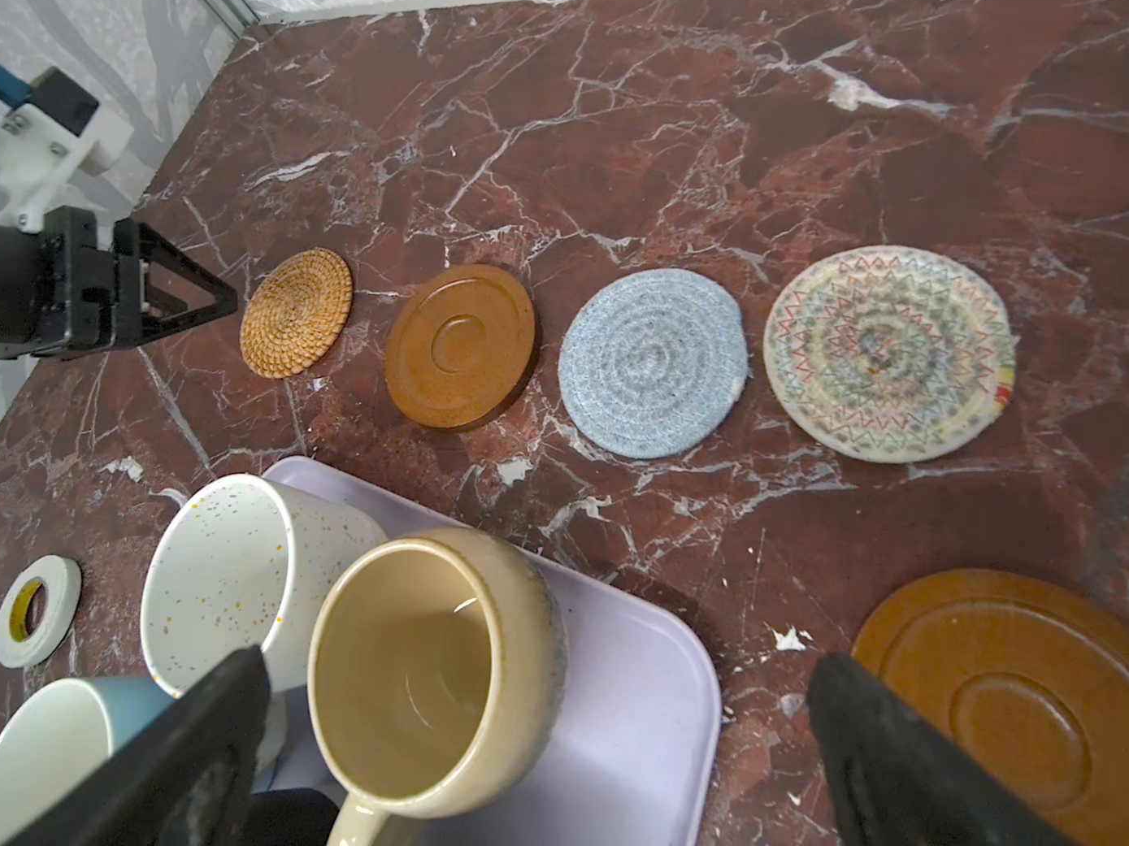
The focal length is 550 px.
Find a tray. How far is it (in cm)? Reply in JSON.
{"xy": [618, 779], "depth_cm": 24.3}
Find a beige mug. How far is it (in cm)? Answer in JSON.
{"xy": [439, 640], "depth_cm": 27.0}
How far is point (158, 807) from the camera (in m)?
0.068
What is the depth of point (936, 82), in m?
0.315
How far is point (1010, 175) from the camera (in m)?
0.282
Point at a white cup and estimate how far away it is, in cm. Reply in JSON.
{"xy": [254, 553], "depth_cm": 30.7}
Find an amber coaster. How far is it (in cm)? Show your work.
Location: (461, 343)
Endpoints: (460, 266), (460, 427)
Apparent size = 427 - 266 = 161 px
Real size ≈ 10.7 cm
Distance from the camera = focal length · real size / apparent size = 550 · 10.7 / 161 = 36.6 cm
